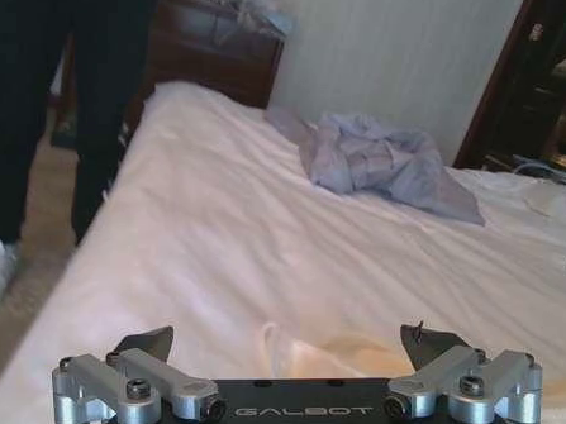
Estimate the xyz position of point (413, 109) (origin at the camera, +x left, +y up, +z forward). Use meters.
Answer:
(-0.920, 0.726, 3.586)

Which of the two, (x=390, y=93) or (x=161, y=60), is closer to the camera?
(x=161, y=60)

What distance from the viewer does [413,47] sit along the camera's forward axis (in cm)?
342.1

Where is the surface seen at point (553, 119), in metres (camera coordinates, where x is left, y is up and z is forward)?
(-1.798, 0.614, 3.388)

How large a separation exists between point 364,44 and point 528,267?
9.229 feet

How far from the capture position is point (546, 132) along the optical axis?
341.5 centimetres

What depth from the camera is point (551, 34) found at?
3310 mm

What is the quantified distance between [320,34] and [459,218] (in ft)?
8.426

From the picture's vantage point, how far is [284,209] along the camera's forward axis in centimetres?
73.4

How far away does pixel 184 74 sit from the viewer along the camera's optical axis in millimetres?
2776

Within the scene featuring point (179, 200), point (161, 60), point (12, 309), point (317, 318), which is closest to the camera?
point (317, 318)

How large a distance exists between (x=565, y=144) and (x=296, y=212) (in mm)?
2157

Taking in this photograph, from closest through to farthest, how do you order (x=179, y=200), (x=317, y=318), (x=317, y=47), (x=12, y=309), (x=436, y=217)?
(x=317, y=318)
(x=179, y=200)
(x=436, y=217)
(x=12, y=309)
(x=317, y=47)

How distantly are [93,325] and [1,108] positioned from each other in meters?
1.009

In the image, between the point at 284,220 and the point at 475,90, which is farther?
the point at 475,90

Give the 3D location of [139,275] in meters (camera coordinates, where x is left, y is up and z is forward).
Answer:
(0.130, -0.057, 0.445)

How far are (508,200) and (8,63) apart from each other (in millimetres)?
1346

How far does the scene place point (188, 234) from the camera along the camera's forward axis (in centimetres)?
54.7

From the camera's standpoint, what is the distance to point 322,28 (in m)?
3.277

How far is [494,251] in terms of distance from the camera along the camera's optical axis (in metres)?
0.862

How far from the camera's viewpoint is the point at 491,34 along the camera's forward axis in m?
3.471

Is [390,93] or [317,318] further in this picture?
[390,93]

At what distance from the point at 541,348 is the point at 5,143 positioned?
1.216m
